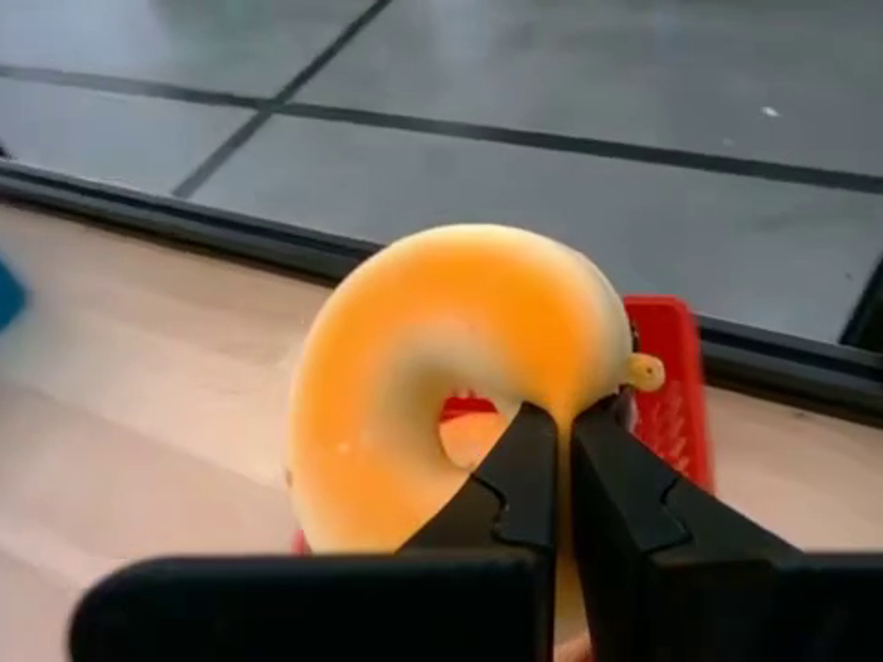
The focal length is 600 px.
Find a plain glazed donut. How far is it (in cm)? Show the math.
Pixel: (479, 309)
Edge pixels: (289, 429), (627, 322)
Size in the image = √((627 - 289)² + (429 - 322)²) = 355 px
Real size ≈ 6.6 cm
Distance from the camera = focal length · real size / size in the image = 600 · 6.6 / 355 = 11.2 cm
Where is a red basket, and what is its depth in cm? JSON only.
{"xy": [670, 422], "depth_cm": 18.4}
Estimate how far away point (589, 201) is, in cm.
149.8
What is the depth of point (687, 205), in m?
1.46
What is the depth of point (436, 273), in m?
0.11
